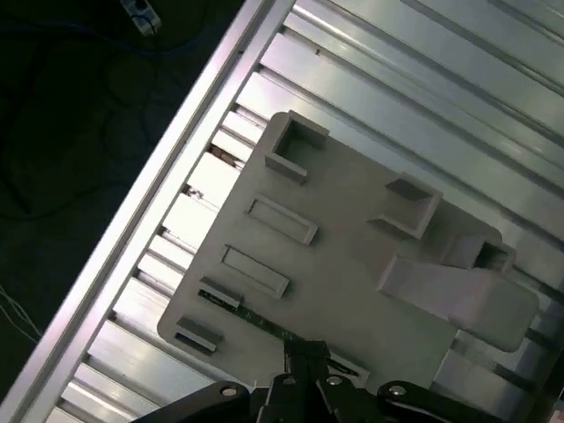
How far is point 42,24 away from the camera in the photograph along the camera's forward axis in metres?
1.064

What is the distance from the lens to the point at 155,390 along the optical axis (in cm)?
29.0

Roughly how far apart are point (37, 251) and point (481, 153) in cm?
122.7

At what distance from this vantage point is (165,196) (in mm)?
299

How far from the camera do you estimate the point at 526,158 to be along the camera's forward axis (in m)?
0.309

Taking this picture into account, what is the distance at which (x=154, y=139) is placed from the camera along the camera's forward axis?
44.17 inches

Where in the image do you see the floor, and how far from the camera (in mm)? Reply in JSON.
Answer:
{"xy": [75, 129], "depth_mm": 1118}

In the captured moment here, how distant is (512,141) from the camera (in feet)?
1.016

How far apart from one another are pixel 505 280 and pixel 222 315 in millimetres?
202

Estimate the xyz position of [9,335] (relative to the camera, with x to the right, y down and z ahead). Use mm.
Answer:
(-834, 378, 1086)

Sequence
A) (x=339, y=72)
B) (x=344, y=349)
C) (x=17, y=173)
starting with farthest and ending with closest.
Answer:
(x=17, y=173), (x=339, y=72), (x=344, y=349)

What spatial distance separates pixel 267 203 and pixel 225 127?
0.078m

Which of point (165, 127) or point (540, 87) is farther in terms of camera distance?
point (165, 127)

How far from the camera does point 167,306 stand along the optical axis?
287mm

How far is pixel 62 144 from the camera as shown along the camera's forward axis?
3.656ft

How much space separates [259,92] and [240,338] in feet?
0.666

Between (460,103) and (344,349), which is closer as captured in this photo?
(344,349)

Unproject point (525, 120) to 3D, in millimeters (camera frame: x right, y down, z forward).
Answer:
(211, -79, 311)
